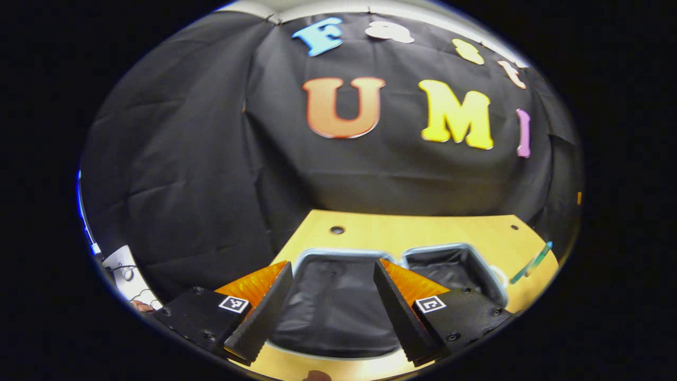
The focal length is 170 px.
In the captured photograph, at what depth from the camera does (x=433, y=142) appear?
50.5 cm

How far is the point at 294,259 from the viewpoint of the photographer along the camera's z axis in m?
0.394

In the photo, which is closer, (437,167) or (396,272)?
(396,272)

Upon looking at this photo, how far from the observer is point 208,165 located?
0.453 meters

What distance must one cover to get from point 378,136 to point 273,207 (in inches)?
20.74

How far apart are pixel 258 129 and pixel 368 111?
421 millimetres

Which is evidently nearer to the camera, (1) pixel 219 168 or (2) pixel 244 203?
(1) pixel 219 168

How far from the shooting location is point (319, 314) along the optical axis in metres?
0.203

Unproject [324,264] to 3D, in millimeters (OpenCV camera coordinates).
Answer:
(-27, 170, 321)

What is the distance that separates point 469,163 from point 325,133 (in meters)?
0.574

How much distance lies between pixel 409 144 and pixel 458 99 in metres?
0.329

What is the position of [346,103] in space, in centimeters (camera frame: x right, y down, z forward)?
(3.0, -35.9, 52.2)

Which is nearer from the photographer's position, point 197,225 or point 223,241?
point 197,225

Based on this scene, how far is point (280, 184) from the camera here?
2.133 feet

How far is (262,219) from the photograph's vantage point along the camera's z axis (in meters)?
0.658

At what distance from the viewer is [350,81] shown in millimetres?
490

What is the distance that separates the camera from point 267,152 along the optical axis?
60.3 cm
